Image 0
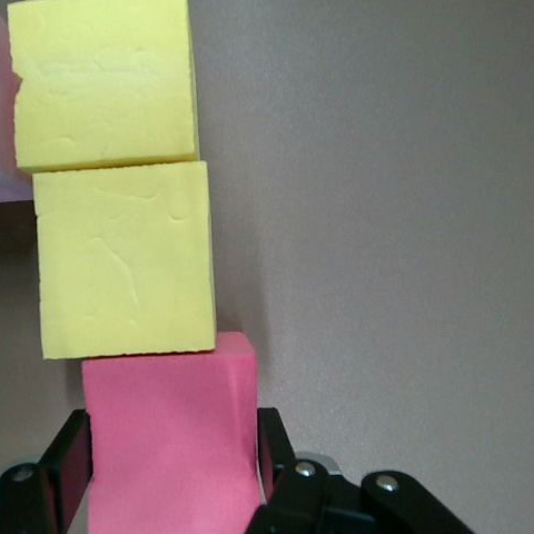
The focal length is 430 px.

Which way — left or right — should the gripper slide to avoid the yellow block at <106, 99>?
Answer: Right
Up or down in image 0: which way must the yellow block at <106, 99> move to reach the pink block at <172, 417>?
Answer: Down
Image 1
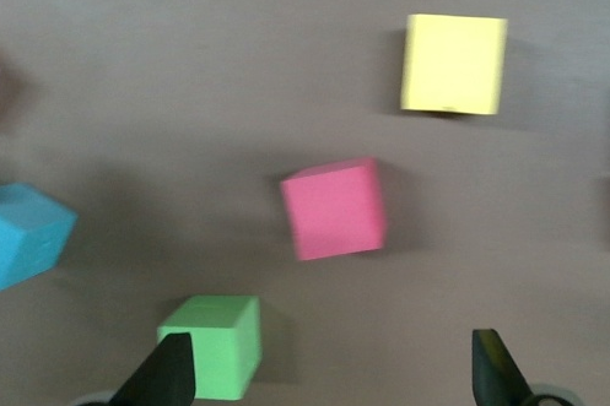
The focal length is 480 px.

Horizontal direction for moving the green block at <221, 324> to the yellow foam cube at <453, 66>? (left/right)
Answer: Right
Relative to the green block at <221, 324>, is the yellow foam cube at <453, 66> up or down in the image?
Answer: Up
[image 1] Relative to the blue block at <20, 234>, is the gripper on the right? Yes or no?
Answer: Yes
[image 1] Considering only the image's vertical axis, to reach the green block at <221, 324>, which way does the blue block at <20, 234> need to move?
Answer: Down
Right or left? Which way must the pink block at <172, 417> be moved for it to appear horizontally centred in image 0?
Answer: Right
